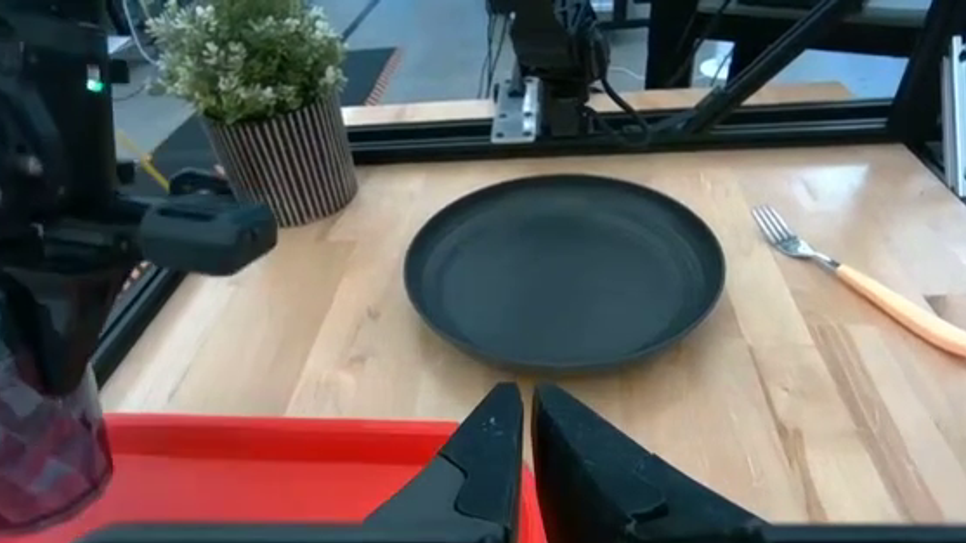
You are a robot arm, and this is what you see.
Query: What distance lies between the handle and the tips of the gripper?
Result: 40.8 centimeters
